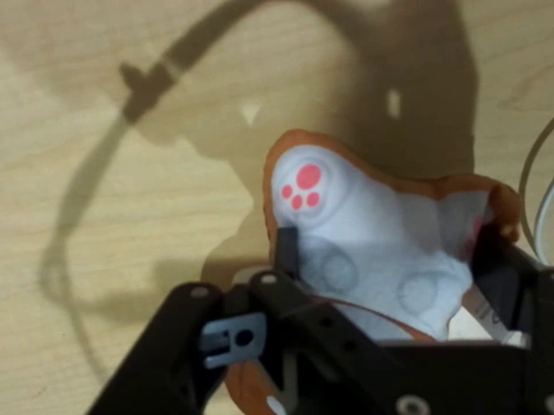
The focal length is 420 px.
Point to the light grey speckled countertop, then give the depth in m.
The camera can't see the light grey speckled countertop from here.
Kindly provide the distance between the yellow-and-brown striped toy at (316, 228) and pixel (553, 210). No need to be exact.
I can't answer that: there isn't a yellow-and-brown striped toy in the photo.
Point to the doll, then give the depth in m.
(354, 213), 0.15 metres
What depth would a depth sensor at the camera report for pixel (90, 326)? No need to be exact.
Maybe 0.22 metres.
